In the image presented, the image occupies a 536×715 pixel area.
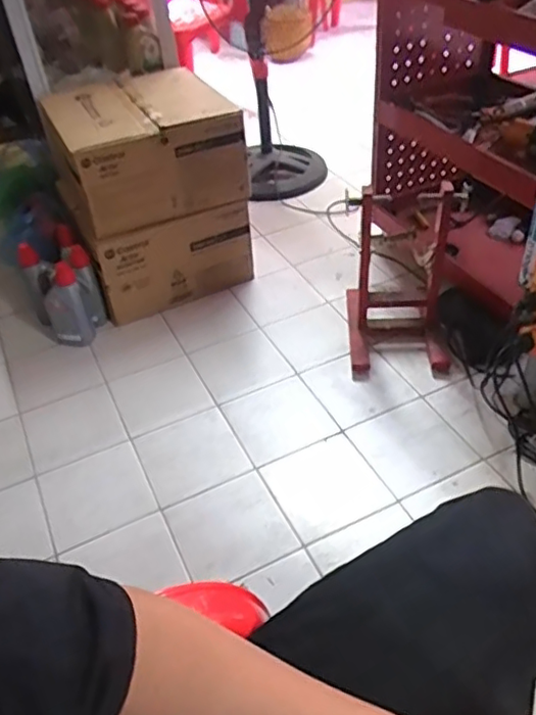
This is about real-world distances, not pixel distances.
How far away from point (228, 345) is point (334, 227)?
2.212 feet

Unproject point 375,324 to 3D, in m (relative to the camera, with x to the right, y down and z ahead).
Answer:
(0.268, -0.083, 1.557)

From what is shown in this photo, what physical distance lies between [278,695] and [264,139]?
2239 millimetres

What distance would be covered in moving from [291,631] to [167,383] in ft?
3.593

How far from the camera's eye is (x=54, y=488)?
1338 millimetres

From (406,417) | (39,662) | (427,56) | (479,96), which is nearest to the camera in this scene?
(39,662)

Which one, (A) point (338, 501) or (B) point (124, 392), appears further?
(B) point (124, 392)

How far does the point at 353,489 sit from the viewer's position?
1.204 m

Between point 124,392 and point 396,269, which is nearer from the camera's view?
point 124,392

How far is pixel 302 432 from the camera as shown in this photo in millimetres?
1348

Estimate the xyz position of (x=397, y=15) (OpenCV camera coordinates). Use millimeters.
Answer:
(322, -848, 1542)

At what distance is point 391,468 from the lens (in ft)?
4.064

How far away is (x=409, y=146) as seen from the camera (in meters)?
1.826

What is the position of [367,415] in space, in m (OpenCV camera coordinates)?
(0.217, 0.126, 1.363)

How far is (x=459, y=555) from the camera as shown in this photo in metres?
0.504

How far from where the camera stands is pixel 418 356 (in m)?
1.509

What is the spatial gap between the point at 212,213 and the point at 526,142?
2.544 ft

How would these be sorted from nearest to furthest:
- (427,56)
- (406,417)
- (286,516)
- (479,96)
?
(286,516)
(406,417)
(427,56)
(479,96)

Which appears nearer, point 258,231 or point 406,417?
point 406,417

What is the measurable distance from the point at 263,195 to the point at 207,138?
0.779 m

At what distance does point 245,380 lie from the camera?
148.1 cm

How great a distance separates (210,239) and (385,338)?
1.747 feet

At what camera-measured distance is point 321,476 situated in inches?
48.94
